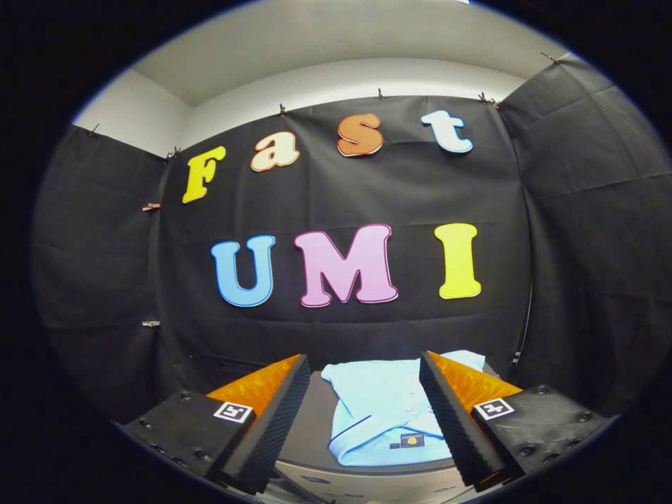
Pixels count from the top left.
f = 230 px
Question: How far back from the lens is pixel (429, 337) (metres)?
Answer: approximately 0.716 metres

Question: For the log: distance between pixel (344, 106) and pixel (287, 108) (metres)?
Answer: approximately 0.400 metres

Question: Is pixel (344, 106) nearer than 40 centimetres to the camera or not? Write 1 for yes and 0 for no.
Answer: 0

